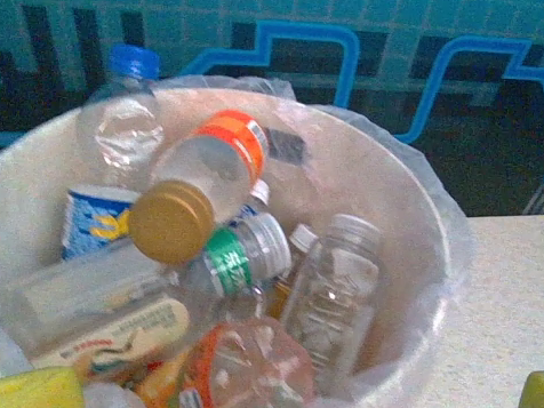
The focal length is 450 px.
> Estimate how far from the lens the surface at (x=514, y=396) is.
Options: 49.8 centimeters | 232.9 centimeters | 504.0 centimeters | 107.7 centimeters
49.8 centimeters
> Estimate how far the surface at (x=514, y=396) lies from the surface at (x=343, y=282) in the physical scene.
Options: 37.3 centimeters | 18.7 centimeters
37.3 centimeters
> I want to know how far the surface at (x=261, y=111) is from the camera.
Options: 34.6 centimeters | 24.0 centimeters
34.6 centimeters
> depth check: the surface at (x=343, y=282) beyond the surface at (x=6, y=367)?
Options: Yes | No
Yes
> Along the viewing direction, how far away is the surface at (x=524, y=93)?
Options: 112.0 centimeters | 58.3 centimeters
58.3 centimeters
> Is the distance from the camera to the surface at (x=373, y=342) greater than the distance to the surface at (x=79, y=320)?
Options: Yes | No
Yes
> Tell me how far it is between the surface at (x=79, y=320) and the surface at (x=261, y=111).
Options: 68.7 centimeters | 10.6 centimeters | 19.8 centimeters | 36.9 centimeters
19.8 centimeters
> Quick check: how far is the surface at (x=373, y=342) from the surface at (x=524, y=93)?
Options: 47.3 centimeters | 22.7 centimeters
47.3 centimeters
